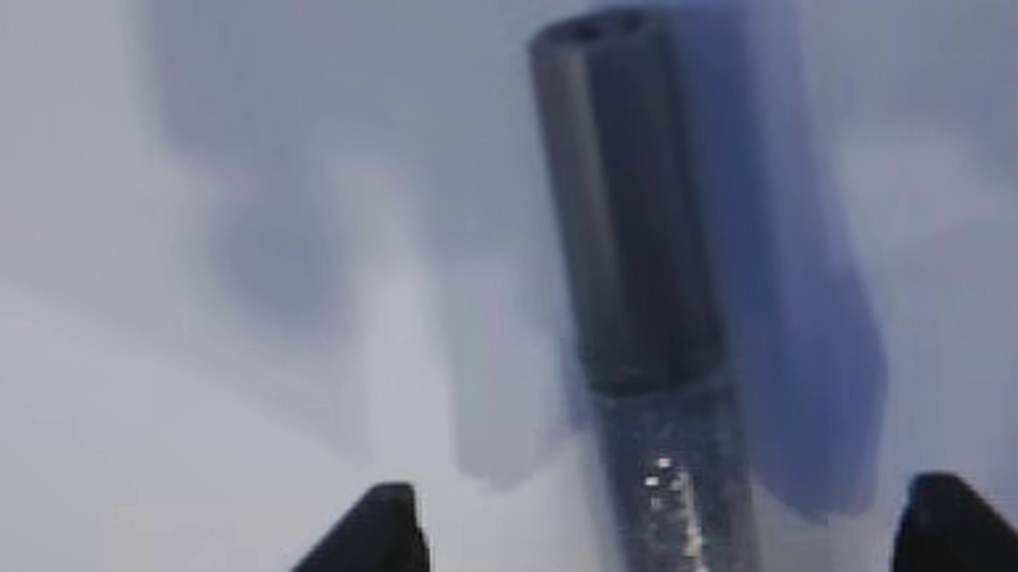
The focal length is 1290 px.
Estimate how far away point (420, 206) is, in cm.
12.6
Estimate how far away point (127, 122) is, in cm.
12.7
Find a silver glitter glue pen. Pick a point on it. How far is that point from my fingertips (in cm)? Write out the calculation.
Where the fingertips would meet: pixel (652, 515), depth: about 12.1 cm
Silver glitter glue pen: pixel (602, 69), depth: about 10.6 cm
Forward = object depth - fingertip depth = 10.6 - 12.1 = -1.5 cm
Right of the fingertips: about -0.4 cm
Down from the fingertips: about -4.0 cm
Distance = sqrt(forward^2 + right^2 + down^2) = sqrt((-1.5)^2 + (-0.4)^2 + (-4.0)^2) = 4.3 cm
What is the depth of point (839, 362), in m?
0.126
